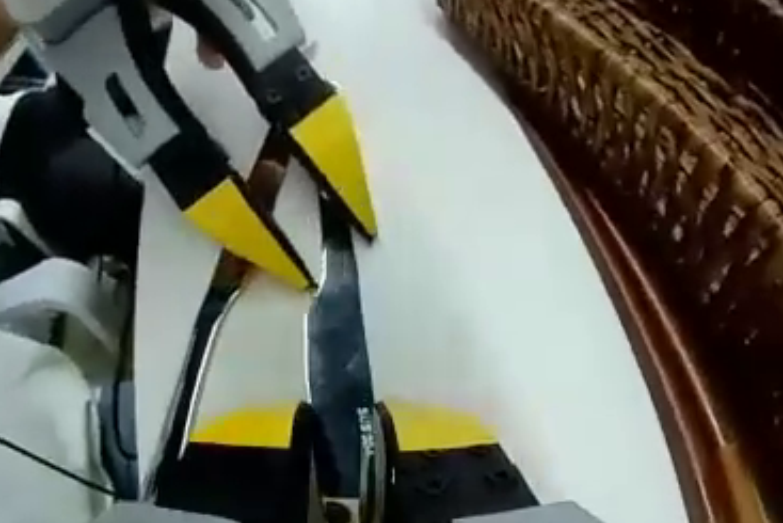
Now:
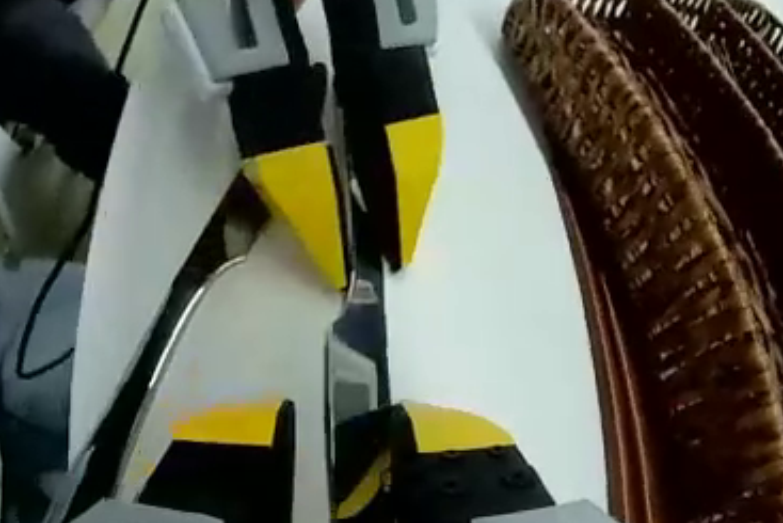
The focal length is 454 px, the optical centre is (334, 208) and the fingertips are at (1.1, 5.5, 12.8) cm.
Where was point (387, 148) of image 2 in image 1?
[302, 147]
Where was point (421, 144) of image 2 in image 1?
[328, 131]
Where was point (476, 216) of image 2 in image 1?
[443, 177]
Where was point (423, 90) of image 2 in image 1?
[310, 86]
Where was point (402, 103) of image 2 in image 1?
[295, 105]
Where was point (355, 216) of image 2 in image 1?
[322, 211]
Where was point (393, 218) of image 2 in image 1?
[340, 199]
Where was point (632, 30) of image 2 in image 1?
out of view
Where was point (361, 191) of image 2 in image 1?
[322, 193]
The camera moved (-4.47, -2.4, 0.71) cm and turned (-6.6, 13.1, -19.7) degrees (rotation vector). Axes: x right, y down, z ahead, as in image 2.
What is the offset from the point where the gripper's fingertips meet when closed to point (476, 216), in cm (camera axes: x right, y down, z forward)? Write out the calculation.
In image 1: (443, 177)
Lens distortion: small
With the camera's turn undone = (443, 177) rotated by (6.6, -13.1, 19.7) degrees = (352, 147)
Shift in x = 352 - 476 = -124 px
Pixels from centre = 352 - 334 = 18 px
Depth = (focal length * move right - pixels from centre * move ahead) / shift = (454 * (-4.47) - 18 * 0.71) / (-124) = (-2029.38 - 12.78) / (-124) = -2042.16 / (-124) = 16.5 cm
Right of the camera = (x - centre x) * depth / focal length = (476 - 334) * 16.5 / 454 = 5.2 cm
Down from the camera = (y - centre y) * depth / focal length = (216 - 208) * 16.5 / 454 = 0.3 cm
Offset = (right, down, depth) - fingertips = (5.2, 0.3, 16.5) - (1.1, 5.5, 12.8) = (4.1, -5.2, 3.7) cm
If I closed now, would that point be between the fingertips? no
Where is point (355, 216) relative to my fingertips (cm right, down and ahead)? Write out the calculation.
In image 1: (322, 211)
Lens distortion: small
With the camera's turn undone = (322, 211) rotated by (6.6, -13.1, 19.7) degrees = (226, 136)
Shift in x = 226 - 355 = -129 px
Pixels from centre = 226 - 334 = -108 px
Depth = (focal length * move right - pixels from centre * move ahead) / shift = (454 * (-4.47) - (-108) * 0.71) / (-129) = (-2029.38 - (-76.68)) / (-129) = -1952.7 / (-129) = 15.1 cm
Right of the camera = (x - centre x) * depth / focal length = (355 - 334) * 15.1 / 454 = 0.7 cm
Down from the camera = (y - centre y) * depth / focal length = (216 - 208) * 15.1 / 454 = 0.3 cm
Offset = (right, down, depth) - fingertips = (0.7, 0.3, 15.1) - (1.1, 5.5, 12.8) = (-0.4, -5.2, 2.3) cm
If I closed now, would that point be between the fingertips? no
